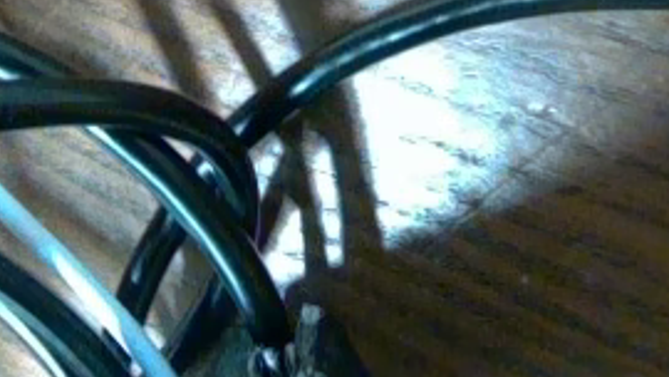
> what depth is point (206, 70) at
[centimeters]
9.5 centimeters.
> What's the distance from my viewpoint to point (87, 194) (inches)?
4.3 inches.
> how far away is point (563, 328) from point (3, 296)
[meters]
0.063 meters.
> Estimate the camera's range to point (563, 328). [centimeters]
8.5 centimeters.
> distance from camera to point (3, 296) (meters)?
0.095 meters.
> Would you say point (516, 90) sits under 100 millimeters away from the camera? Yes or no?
Yes.
